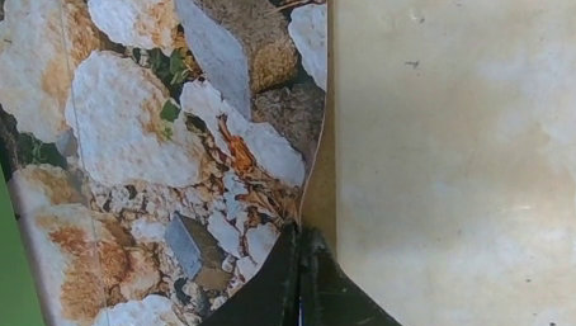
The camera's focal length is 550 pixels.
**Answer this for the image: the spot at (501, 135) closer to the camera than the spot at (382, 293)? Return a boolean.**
true

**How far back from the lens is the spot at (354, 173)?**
about 0.148 m

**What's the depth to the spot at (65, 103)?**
about 0.159 m

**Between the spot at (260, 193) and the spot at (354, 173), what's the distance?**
about 0.027 m

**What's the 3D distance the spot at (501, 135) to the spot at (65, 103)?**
about 0.119 m

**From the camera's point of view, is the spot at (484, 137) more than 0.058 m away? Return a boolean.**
true

